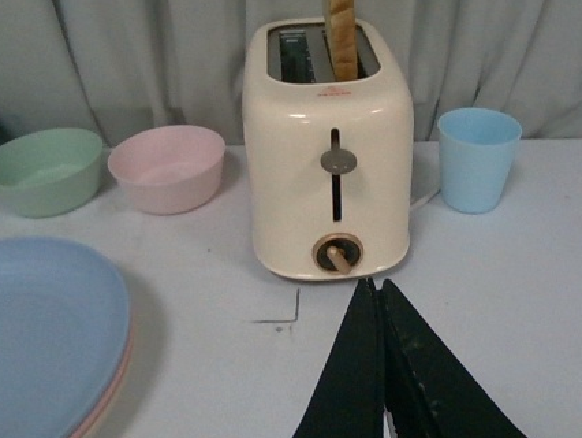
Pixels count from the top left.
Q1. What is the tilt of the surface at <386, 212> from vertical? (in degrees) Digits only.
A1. 1

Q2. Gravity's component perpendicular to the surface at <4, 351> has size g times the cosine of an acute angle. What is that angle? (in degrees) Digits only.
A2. 3

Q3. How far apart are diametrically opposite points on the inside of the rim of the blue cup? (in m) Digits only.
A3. 0.070

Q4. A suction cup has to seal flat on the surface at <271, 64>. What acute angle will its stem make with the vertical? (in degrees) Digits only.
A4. 13

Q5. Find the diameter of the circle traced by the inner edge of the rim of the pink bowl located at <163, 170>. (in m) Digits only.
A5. 0.116

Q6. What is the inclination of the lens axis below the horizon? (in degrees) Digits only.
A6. 37

